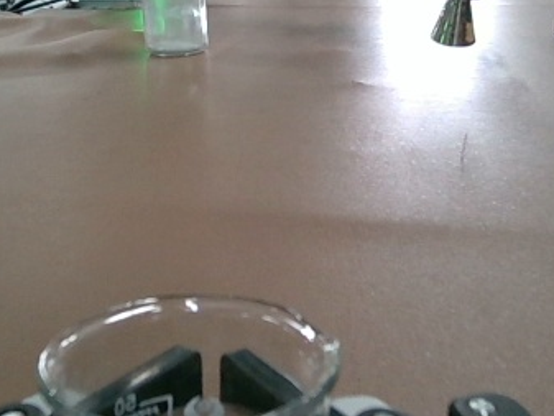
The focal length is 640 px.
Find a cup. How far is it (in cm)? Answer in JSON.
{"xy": [188, 400], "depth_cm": 13.2}
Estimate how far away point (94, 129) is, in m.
0.452
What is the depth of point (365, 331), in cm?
21.3
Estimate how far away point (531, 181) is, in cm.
33.2
